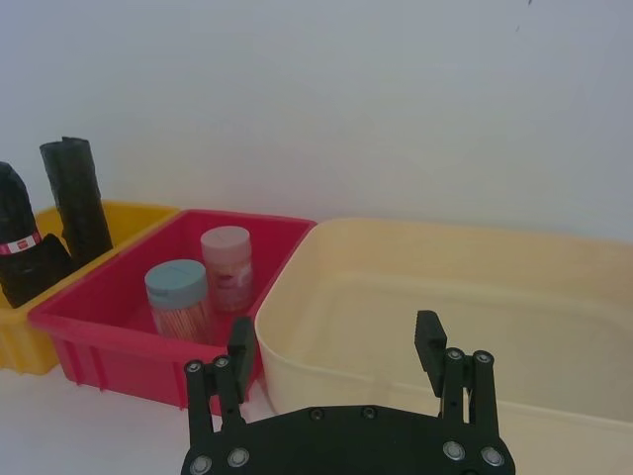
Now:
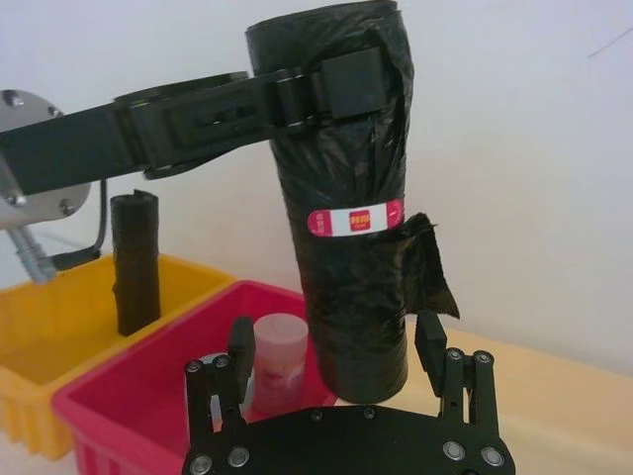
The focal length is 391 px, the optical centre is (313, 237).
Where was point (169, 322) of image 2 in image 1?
[121, 250]
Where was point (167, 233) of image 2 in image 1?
[106, 181]
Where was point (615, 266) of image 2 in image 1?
[493, 148]
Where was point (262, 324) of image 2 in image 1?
[208, 236]
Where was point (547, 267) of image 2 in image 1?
[443, 157]
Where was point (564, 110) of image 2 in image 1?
[440, 15]
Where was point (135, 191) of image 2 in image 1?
[64, 138]
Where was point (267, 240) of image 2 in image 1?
[204, 173]
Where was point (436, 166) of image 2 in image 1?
[342, 80]
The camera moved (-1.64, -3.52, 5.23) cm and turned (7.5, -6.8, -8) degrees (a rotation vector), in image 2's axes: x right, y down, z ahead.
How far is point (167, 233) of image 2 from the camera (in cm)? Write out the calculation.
Same point in image 1: (106, 181)
Lens distortion: small
With the camera's turn undone = (106, 181) rotated by (-7.5, 6.8, 8) degrees = (170, 211)
Disparity in y = 211 - 233 = -22 px
Pixels from centre = 211 - 237 = -26 px
Depth = (focal length · move down - pixels from centre · move ahead) / disparity = (391 · (-3.52) - (-26) · 5.23) / (-22) = (-1376.32 - (-135.98)) / (-22) = -1240.34 / (-22) = 56.4 cm
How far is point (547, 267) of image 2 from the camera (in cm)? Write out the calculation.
Same point in image 1: (443, 157)
Lens distortion: small
With the camera's turn undone = (443, 157) rotated by (-7.5, 6.8, 8) degrees = (501, 229)
Disparity in x = 501 - 547 = -46 px
Pixels from centre = 501 - 313 = 188 px
Depth = (focal length · move right - pixels from centre · move ahead) / disparity = (391 · (-1.64) - 188 · 5.23) / (-46) = (-641.24 - 983.24) / (-46) = -1624.48 / (-46) = 35.3 cm
